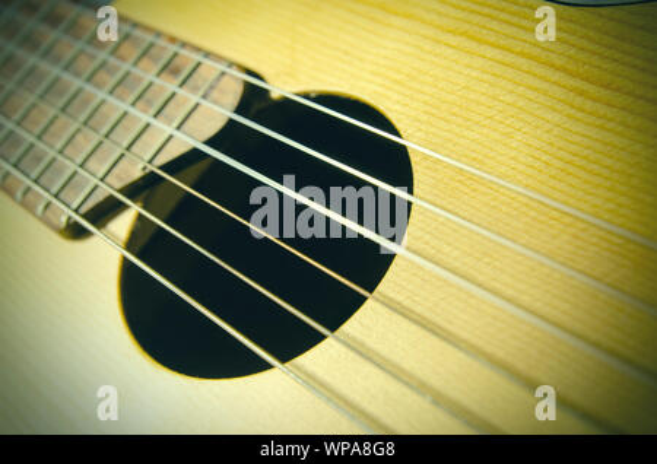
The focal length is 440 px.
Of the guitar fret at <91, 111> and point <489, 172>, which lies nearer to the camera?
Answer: Point <489, 172>.
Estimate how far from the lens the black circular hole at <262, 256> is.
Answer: About 13.7 cm.
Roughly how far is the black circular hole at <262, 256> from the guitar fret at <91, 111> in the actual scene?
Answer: About 6.5 cm.
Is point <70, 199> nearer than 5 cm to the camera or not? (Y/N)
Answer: N.
